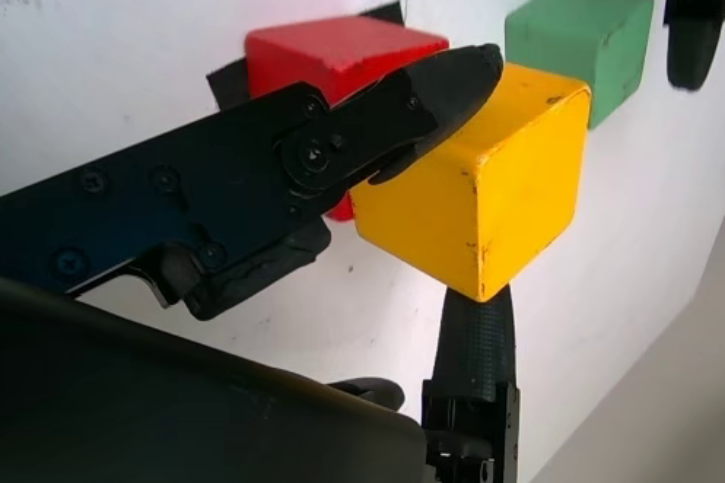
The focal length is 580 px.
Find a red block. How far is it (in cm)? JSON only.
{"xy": [334, 47], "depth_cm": 16.1}
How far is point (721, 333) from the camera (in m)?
1.039
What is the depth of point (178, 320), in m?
0.209
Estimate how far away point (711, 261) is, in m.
1.147
